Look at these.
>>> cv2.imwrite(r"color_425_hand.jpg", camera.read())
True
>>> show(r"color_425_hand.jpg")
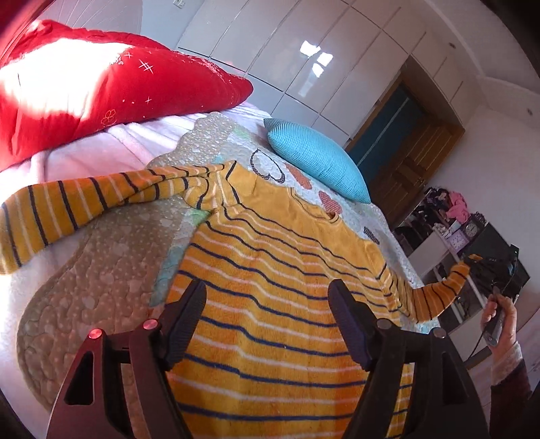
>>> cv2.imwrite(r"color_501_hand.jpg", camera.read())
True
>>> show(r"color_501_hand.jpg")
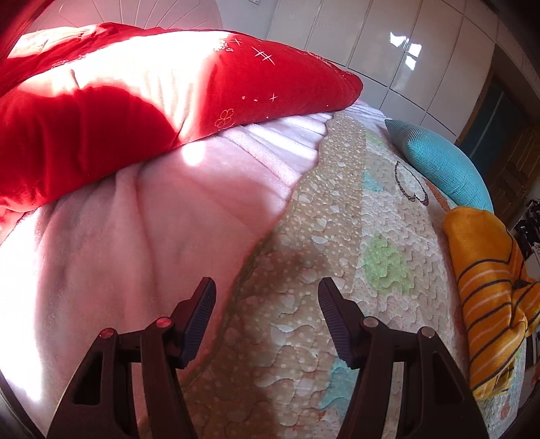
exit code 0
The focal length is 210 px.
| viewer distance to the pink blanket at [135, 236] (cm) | 15.2 |
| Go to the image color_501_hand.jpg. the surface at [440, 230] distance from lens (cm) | 29.5 |
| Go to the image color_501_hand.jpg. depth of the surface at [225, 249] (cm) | 17.2 |
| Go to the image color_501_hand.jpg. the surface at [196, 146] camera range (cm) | 26.4 |
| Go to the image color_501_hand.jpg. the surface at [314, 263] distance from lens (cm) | 17.8 |
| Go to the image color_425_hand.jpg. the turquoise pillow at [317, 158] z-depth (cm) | 60.5 |
